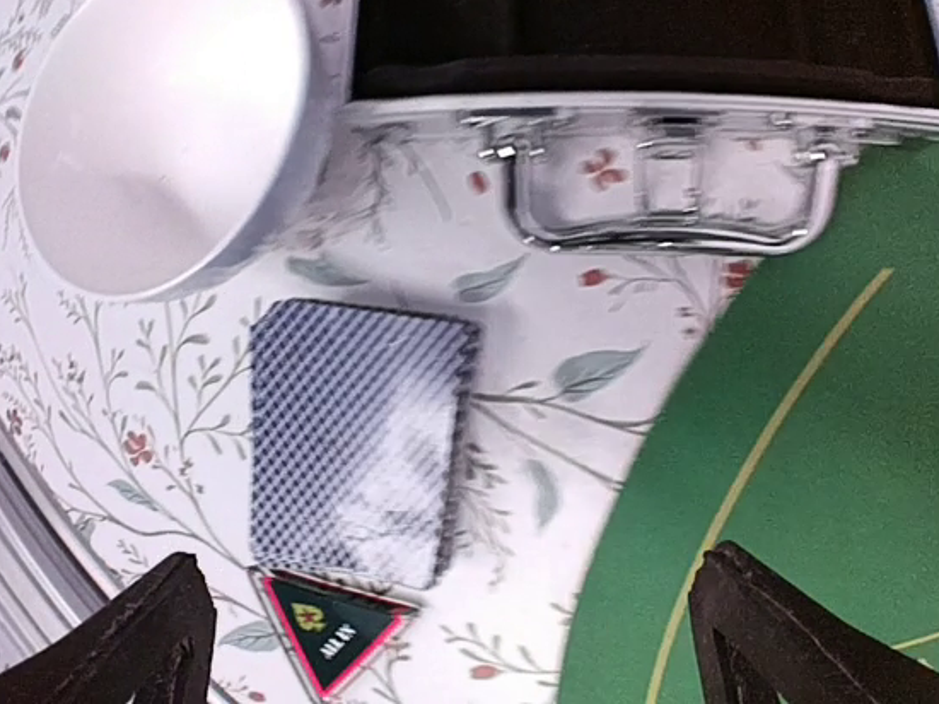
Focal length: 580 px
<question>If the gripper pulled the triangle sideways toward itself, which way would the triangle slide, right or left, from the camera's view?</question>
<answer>right</answer>
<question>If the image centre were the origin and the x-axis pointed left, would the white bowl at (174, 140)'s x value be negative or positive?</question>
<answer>positive</answer>
